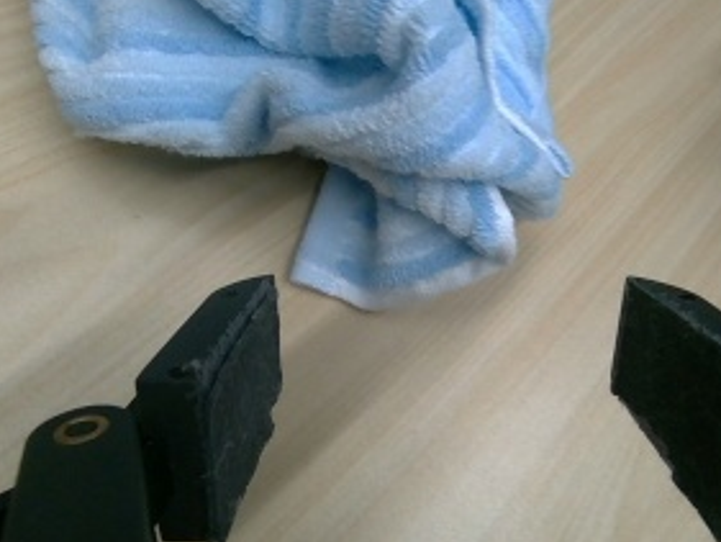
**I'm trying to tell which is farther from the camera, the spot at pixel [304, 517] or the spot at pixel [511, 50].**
spot at pixel [511, 50]

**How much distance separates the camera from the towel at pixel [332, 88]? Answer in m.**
0.154

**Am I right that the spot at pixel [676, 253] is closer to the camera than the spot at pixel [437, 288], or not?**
no

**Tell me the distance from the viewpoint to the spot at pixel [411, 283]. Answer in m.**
0.163

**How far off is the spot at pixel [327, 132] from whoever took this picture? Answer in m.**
0.147

